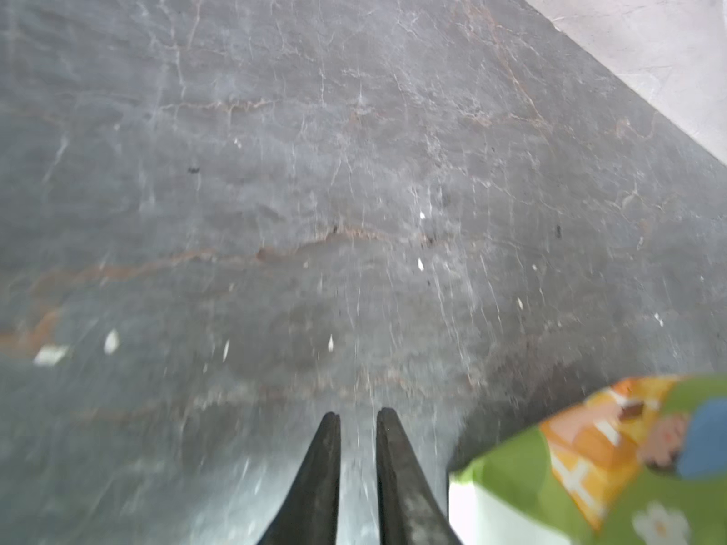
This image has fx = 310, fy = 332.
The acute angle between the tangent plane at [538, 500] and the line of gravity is 15°.
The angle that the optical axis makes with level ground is 62°.
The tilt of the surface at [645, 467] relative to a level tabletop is 73°.
